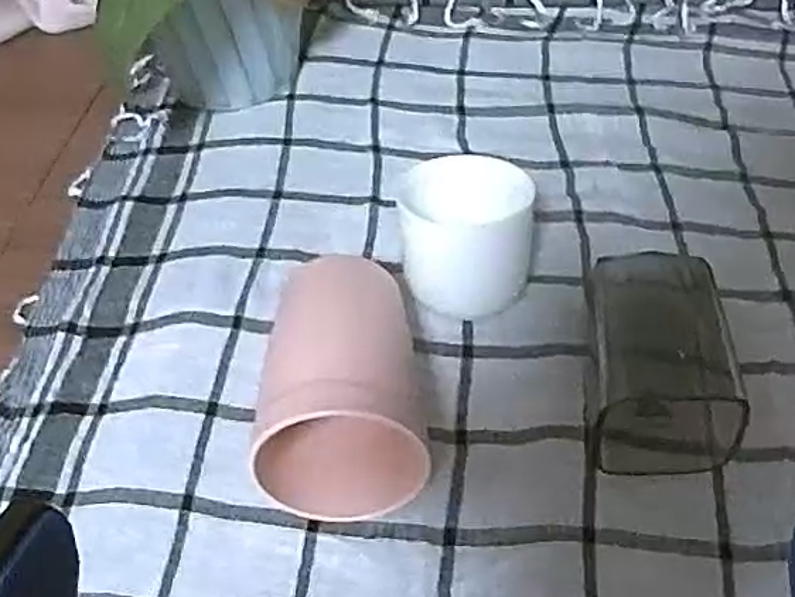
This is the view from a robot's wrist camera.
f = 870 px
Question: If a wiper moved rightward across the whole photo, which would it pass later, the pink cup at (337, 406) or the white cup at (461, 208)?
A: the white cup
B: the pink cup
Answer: A

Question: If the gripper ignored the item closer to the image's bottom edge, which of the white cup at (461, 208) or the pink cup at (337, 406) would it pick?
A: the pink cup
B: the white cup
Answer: B

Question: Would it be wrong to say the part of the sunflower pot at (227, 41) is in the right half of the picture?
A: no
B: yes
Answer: B

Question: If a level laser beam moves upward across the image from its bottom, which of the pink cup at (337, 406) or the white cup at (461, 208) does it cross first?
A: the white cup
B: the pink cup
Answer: B

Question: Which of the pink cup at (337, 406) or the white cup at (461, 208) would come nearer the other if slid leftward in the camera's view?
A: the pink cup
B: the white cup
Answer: B

